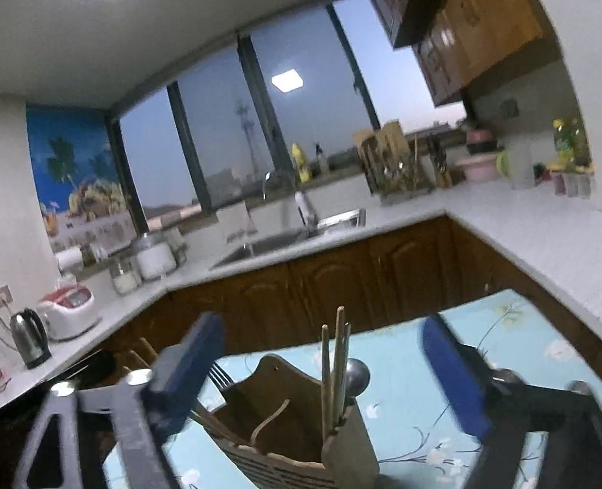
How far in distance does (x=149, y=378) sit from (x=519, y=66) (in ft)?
4.10

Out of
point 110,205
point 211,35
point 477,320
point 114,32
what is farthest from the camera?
point 110,205

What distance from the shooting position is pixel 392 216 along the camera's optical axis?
1291 mm

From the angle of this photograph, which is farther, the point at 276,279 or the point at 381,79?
the point at 381,79

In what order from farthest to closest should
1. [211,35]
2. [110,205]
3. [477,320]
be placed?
[110,205], [211,35], [477,320]

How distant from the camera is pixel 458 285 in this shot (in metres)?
1.18

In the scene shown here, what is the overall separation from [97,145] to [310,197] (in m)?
1.82

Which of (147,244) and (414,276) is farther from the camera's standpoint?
(147,244)

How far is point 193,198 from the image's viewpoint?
214.5 centimetres

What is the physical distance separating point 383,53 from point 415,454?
6.699 feet

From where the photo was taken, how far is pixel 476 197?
1.05 meters

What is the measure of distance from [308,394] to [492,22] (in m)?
1.03

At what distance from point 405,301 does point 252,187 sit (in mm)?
1278

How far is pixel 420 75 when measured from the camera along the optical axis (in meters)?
1.59

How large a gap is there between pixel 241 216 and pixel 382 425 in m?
1.69

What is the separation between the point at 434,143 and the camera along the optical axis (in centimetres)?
137.5

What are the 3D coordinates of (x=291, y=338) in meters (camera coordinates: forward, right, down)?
(1.419, -0.052, 0.459)

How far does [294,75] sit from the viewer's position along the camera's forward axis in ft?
5.90

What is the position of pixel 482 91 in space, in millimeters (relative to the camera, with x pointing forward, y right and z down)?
(1219, 952, -813)

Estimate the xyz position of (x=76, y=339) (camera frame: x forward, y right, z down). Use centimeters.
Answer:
(100.3, -100.0, 42.6)

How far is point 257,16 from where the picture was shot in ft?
5.38

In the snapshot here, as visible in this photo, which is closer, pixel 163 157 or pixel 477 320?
pixel 477 320

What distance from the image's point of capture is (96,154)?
191.5cm
